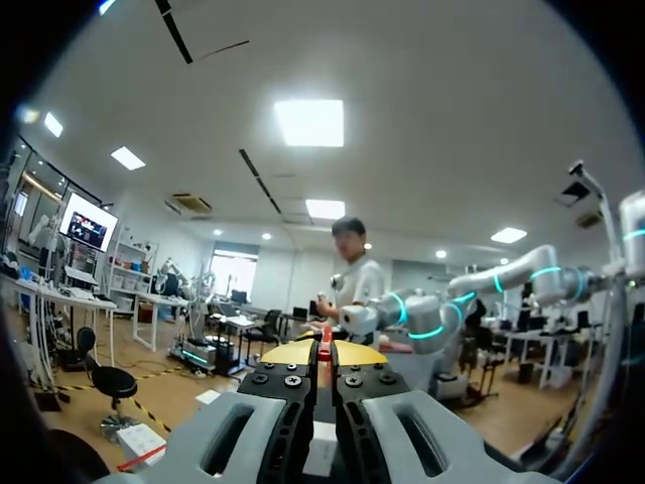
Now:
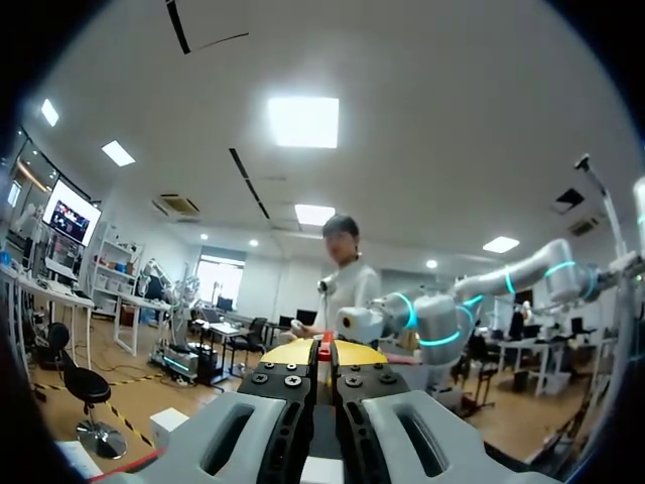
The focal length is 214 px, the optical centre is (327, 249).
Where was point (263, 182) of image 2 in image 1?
[273, 179]
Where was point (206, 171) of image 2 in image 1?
[217, 172]
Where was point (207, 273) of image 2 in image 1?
[221, 267]
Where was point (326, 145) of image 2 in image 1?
[332, 144]
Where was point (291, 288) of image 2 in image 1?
[304, 280]
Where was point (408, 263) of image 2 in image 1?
[418, 253]
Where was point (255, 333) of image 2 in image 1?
[270, 324]
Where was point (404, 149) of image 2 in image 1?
[409, 145]
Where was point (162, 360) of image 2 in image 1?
[181, 354]
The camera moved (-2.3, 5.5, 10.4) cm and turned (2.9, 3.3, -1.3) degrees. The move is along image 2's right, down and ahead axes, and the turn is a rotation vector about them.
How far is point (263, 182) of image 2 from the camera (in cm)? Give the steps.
In image 1: (273, 179)
Lens distortion: small
Corrected for the turn = (273, 179) rotated by (-2.9, -3.3, 1.3) degrees = (262, 188)
Parallax in y = 188 - 182 = 6 px, too small to triangulate
Estimated depth ≈ 259.1 cm
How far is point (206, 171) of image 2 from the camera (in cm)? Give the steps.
In image 1: (217, 172)
Lens distortion: too large to triangulate
Estimated depth ≈ 237.8 cm
